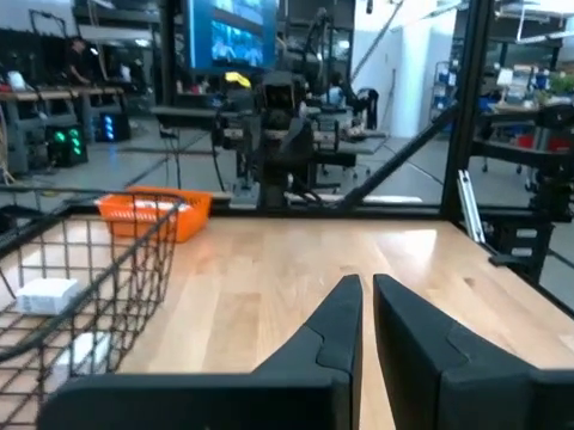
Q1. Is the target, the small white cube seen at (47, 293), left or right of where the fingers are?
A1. left

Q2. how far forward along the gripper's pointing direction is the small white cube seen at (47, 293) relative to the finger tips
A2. around 239 millimetres

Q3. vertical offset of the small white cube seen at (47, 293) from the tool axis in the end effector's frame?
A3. down by 146 millimetres

